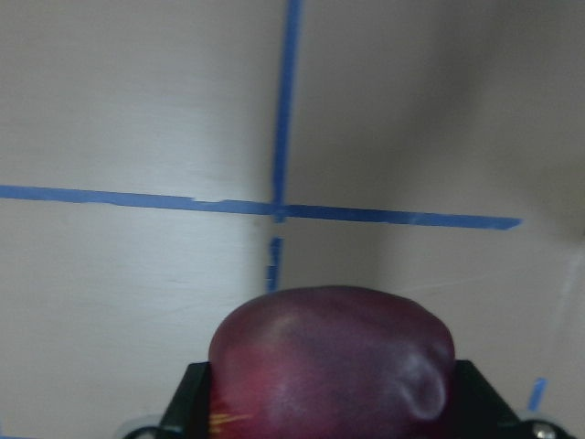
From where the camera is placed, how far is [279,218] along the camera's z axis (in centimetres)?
32.6

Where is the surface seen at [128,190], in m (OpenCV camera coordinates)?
(-0.125, -0.023, 0.317)

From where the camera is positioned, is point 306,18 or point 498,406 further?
point 306,18

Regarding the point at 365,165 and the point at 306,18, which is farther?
the point at 365,165

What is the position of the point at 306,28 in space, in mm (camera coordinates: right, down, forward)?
(8, -128, 282)

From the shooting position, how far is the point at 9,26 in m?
0.279

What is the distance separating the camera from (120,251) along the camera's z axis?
33.3 cm

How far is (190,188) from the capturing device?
317mm

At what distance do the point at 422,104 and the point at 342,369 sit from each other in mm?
224

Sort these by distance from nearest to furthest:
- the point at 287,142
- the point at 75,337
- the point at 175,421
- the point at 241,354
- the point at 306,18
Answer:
the point at 175,421
the point at 241,354
the point at 306,18
the point at 287,142
the point at 75,337

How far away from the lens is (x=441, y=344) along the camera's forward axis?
14.2 centimetres

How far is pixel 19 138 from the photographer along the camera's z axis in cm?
30.4

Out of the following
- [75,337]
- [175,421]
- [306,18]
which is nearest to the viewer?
[175,421]

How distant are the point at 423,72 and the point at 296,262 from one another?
0.168 metres

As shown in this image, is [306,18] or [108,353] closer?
[306,18]

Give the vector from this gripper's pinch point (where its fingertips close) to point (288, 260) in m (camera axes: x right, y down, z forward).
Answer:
(-0.018, -0.026, 0.177)

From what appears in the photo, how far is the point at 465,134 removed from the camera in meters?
0.306

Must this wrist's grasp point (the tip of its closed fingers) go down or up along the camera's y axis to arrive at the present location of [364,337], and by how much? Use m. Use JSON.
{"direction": "up", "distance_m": 0.020}

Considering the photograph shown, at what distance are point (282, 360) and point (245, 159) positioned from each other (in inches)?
7.92

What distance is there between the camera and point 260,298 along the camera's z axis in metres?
0.156

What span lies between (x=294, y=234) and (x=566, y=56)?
0.227 meters

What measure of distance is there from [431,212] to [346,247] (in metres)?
0.070

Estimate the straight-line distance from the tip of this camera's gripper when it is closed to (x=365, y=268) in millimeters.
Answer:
186

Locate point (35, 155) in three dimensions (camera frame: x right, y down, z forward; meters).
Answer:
(-0.189, -0.048, 0.308)

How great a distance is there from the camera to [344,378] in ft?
0.430

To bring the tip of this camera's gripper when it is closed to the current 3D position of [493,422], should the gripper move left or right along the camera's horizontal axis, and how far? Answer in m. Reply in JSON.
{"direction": "right", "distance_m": 0.041}

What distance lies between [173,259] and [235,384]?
0.703ft
